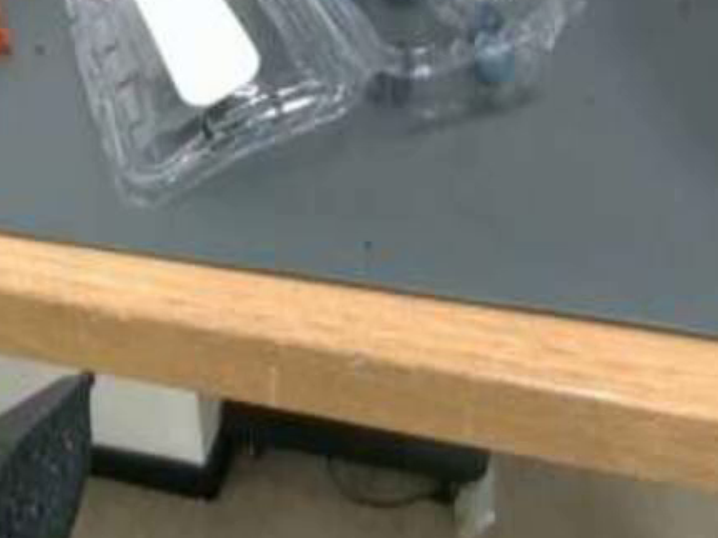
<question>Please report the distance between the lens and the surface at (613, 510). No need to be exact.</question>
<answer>Approx. 127 cm.</answer>
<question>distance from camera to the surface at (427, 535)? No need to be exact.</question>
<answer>Approx. 122 cm.</answer>
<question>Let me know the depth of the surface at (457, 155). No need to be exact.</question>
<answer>Approx. 34 cm.</answer>
